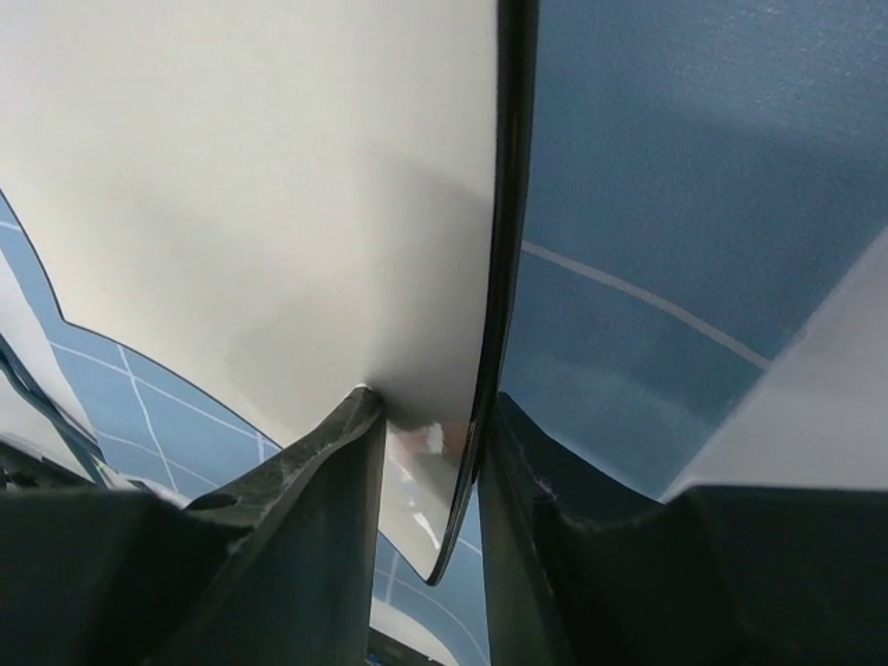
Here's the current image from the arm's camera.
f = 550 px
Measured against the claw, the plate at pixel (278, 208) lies left.
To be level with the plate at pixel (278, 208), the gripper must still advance 4.5 centimetres.
